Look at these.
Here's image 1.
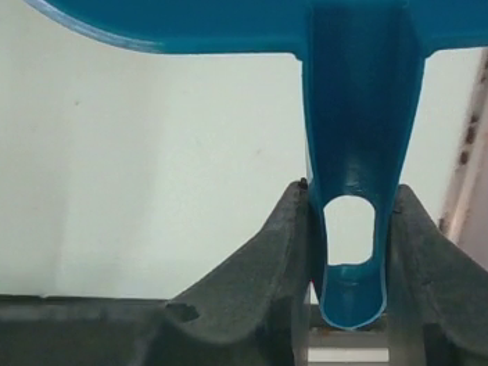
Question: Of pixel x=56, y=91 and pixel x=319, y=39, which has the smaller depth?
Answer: I'd say pixel x=319, y=39.

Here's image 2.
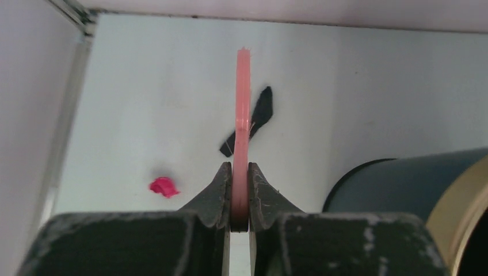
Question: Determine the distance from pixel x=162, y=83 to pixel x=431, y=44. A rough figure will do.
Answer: Roughly 19 in.

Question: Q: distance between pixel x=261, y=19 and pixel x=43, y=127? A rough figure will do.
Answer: It comes to 18 in.

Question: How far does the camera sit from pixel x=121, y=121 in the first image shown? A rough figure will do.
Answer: I'd say 14 in.

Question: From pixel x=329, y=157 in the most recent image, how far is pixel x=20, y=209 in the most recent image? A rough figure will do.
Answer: Approximately 22 in.

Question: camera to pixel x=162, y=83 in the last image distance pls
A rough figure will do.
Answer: 18 in from the camera.

